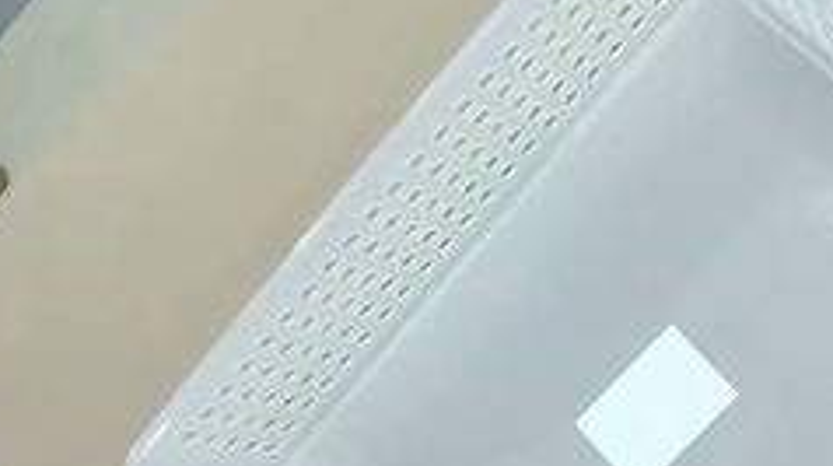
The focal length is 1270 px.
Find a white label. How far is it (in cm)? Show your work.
Pixel: (663, 401)
Opposite edges: (606, 458), (705, 359)
Size in the image = √((705 − 606)² + (458 − 359)²) = 140 px
Physical size ≈ 4.8 cm
Distance from the camera = focal length × physical size / size in the image = 1270 × 4.8 / 140 = 43.5 cm
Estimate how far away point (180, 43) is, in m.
0.516
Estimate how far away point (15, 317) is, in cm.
52.1
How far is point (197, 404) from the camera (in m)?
0.438
